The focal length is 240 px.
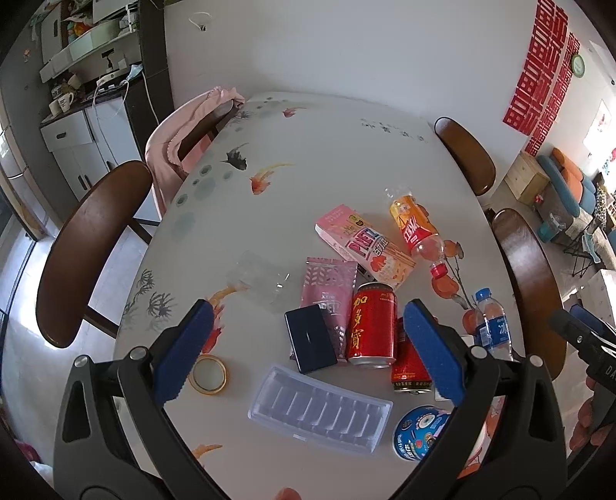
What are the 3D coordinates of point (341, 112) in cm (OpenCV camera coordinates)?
(11.8, -47.8, 78.5)

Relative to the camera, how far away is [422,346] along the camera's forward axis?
0.284 feet

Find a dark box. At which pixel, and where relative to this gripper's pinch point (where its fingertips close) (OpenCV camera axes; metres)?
(310, 339), offset (0.002, 0.093, 0.161)

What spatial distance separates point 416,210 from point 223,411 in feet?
1.51

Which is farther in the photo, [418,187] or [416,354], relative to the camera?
[418,187]

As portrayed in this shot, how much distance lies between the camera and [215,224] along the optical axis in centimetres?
42.3

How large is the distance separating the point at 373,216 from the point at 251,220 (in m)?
0.24

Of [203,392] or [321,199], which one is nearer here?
[203,392]

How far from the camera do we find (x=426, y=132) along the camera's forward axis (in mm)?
789

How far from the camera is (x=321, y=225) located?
1.367ft

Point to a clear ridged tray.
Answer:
(320, 410)

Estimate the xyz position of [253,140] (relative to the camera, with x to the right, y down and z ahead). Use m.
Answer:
(-0.157, -0.281, 0.609)

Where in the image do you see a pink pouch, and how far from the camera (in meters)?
(329, 289), 0.351 meters

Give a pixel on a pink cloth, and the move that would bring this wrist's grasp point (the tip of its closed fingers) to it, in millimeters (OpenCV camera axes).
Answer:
(181, 131), offset (-361, -346, 419)

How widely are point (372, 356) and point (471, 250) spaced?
367 millimetres

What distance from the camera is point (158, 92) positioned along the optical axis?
77.0 cm

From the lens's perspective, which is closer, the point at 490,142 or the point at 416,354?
the point at 416,354

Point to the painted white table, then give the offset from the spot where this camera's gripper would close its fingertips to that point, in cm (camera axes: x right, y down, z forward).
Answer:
[308, 162], offset (-0.2, -23.0, 43.4)

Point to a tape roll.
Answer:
(208, 374)

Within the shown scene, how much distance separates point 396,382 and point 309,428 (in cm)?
13.0

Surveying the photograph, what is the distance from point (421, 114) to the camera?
0.91 meters

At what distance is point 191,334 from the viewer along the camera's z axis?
85mm

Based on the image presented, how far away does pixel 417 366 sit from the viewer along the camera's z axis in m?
0.25
